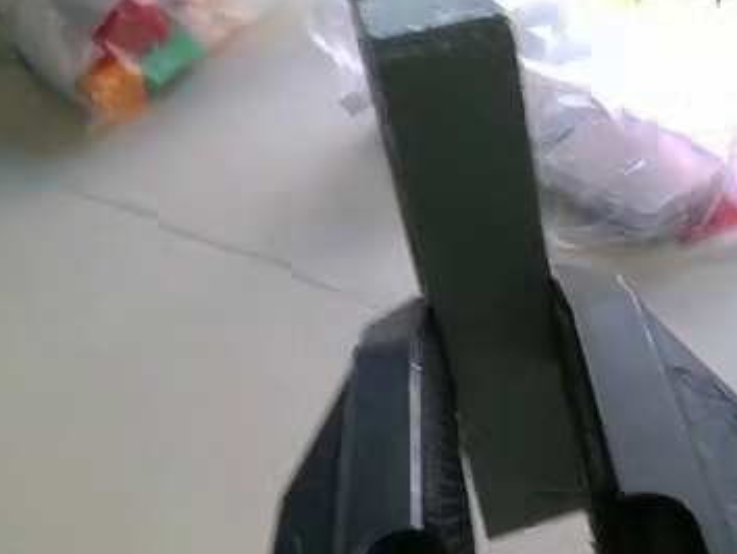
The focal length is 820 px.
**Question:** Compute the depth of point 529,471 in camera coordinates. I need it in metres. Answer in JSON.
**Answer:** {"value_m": 0.101}

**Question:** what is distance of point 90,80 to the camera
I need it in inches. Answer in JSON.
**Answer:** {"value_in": 18.7}

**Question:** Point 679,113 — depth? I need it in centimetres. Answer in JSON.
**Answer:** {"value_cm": 35.2}

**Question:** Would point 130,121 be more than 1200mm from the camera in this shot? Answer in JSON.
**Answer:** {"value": false}

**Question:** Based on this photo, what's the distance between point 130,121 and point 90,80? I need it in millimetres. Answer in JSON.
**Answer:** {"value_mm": 35}

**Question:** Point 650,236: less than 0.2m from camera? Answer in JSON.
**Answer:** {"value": false}

